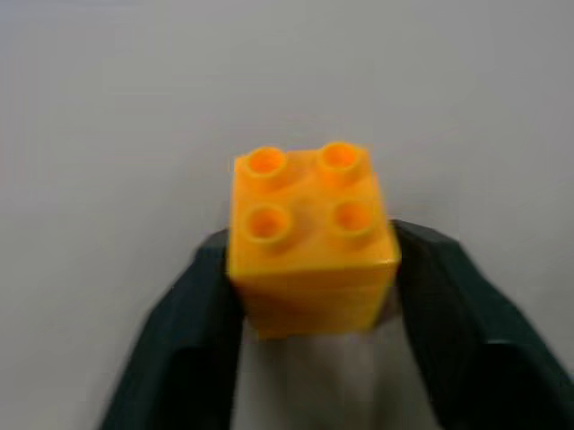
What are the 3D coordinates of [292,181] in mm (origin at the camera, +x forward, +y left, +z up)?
(80, -1, 8)

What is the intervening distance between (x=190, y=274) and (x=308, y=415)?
0.044 m

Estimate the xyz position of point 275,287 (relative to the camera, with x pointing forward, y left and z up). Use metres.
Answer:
(0.073, 0.002, -0.015)

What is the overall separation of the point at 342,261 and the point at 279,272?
0.042ft

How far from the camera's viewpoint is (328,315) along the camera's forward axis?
85 mm

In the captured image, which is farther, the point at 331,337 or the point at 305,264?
the point at 331,337

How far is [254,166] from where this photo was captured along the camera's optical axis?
0.268 feet

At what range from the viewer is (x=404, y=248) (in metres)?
0.082

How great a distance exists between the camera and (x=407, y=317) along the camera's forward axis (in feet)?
0.263

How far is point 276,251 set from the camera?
0.071 m

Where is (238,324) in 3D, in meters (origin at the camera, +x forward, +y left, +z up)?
(0.075, 0.010, -0.023)

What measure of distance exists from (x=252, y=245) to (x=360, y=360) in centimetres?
4.2

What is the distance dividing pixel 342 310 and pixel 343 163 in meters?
0.035

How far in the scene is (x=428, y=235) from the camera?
80 millimetres

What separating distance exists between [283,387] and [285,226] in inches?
1.65

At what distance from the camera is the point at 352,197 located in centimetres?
7.8

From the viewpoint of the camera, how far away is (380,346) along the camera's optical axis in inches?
3.49

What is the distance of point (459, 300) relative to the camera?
2.46 inches

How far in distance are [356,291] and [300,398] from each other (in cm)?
3.0

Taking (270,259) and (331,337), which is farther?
(331,337)
